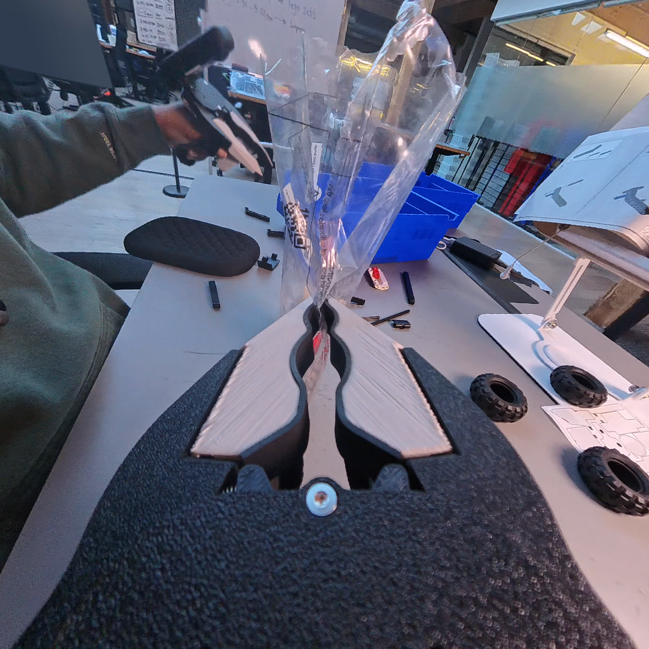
[INFO] the spot at 216,74 z distance from camera: 224.7 centimetres.
[INFO] real distance the spot at 534,118 to the spot at 359,246: 562.2 centimetres.
[INFO] the spot at 359,141 depth from viewpoint: 11.8 centimetres.
[INFO] the spot at 534,118 camera distance: 389.8 centimetres.
[INFO] distance camera to the spot at 313,400: 26.5 centimetres.
